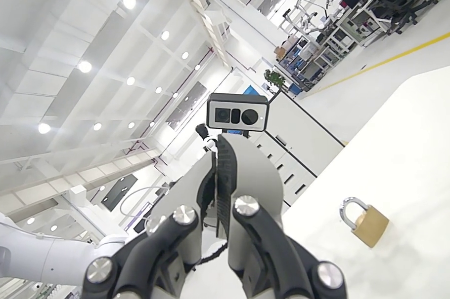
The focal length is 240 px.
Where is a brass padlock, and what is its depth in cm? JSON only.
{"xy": [371, 224], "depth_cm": 29.5}
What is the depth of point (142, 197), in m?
5.583
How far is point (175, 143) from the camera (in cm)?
600.6
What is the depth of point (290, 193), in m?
1.960
